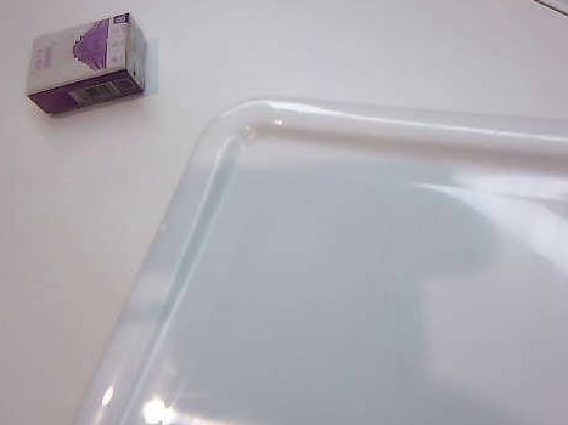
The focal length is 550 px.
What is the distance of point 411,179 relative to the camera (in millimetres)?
299

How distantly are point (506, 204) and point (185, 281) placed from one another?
17.2cm

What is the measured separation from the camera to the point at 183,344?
0.921 feet

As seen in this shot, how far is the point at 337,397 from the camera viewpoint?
24.7 cm

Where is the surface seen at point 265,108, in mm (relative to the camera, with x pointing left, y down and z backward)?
(11, -65, -349)

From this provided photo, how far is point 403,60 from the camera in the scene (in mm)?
345

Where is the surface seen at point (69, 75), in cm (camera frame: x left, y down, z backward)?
(14.3, -9.1, -37.6)

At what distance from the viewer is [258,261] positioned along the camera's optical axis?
0.295m

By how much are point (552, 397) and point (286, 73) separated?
0.243 metres

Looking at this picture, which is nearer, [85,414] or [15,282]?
[85,414]

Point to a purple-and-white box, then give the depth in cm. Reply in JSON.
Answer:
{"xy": [85, 63], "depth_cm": 37.8}

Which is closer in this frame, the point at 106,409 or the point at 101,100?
the point at 106,409

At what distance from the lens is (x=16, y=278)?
0.338m

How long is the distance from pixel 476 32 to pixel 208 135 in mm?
174

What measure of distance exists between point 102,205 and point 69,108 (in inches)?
3.62

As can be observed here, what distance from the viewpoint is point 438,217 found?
28.4cm

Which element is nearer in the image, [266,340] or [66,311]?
[266,340]

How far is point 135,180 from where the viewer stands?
0.353 metres
